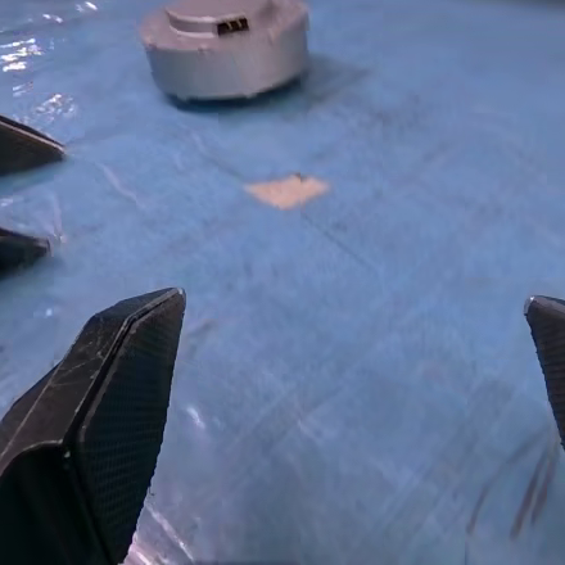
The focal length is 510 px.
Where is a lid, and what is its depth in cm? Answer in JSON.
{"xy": [220, 7], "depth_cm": 27.1}
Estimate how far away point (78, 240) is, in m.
0.202
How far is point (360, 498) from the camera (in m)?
0.118
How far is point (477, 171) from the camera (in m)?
0.217
